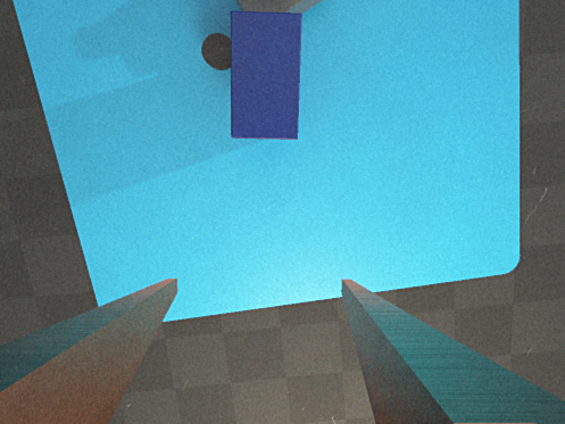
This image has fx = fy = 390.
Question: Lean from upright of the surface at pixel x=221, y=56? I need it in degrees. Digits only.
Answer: 90

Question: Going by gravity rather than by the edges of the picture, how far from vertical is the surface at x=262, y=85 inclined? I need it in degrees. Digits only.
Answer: 90

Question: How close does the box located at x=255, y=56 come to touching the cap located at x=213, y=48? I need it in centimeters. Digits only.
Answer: 0.9

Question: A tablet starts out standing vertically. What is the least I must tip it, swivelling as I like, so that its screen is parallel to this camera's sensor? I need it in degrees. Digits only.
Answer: 76

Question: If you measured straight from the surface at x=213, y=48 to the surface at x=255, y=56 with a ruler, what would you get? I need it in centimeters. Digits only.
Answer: 11.7

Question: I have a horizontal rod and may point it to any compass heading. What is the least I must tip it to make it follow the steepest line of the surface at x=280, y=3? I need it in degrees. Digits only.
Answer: 0

